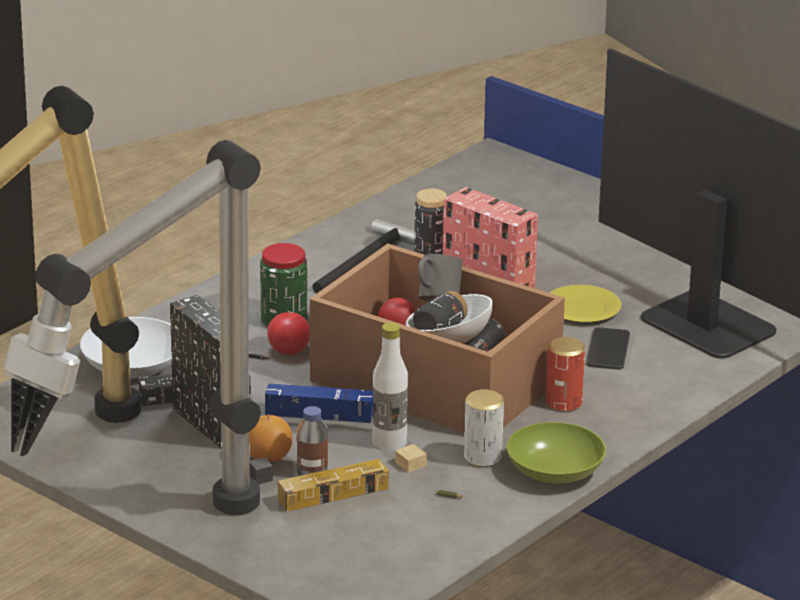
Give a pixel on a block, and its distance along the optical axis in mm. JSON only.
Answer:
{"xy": [261, 470], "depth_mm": 4804}

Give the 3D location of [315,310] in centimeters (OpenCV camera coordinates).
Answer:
(-15.2, 1.9, 505.0)

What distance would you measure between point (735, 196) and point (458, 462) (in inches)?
29.54

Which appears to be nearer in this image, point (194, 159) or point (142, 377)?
point (142, 377)

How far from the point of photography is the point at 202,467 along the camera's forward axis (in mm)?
4861

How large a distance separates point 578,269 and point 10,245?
1.877 meters

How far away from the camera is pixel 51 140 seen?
467.5 centimetres

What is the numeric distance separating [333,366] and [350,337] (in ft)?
0.264

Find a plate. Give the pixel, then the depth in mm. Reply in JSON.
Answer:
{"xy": [588, 302], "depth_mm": 5396}

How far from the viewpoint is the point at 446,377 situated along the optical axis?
494.4 cm

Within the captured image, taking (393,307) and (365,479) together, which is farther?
(393,307)

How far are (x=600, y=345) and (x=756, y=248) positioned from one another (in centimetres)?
34.3

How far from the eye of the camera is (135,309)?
23.227 ft

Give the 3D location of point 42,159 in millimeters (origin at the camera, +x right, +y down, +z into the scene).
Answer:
(-995, -391, 7810)

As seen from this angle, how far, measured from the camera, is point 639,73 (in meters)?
5.247

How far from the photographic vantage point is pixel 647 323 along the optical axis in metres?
5.329

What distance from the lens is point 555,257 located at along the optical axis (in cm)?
556.7

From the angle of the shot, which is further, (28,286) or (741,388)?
(28,286)

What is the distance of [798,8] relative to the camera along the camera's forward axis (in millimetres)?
7785
